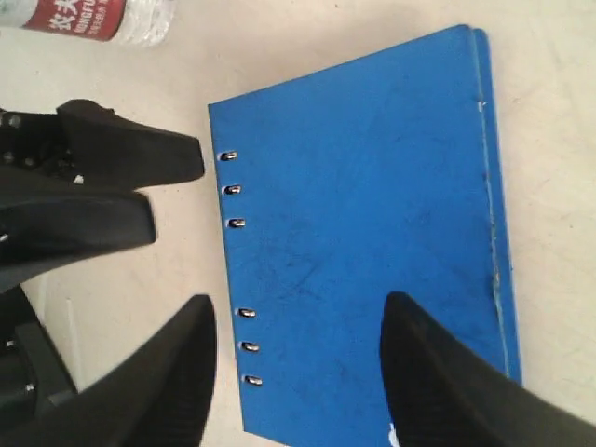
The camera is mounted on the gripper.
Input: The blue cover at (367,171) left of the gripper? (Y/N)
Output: N
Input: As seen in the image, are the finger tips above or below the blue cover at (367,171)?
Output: below
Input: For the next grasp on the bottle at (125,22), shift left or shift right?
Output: left
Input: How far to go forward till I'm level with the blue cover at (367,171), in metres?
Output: around 0.086 metres
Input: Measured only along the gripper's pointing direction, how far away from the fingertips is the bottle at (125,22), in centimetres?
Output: around 21.6 centimetres
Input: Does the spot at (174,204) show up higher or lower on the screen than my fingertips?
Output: higher
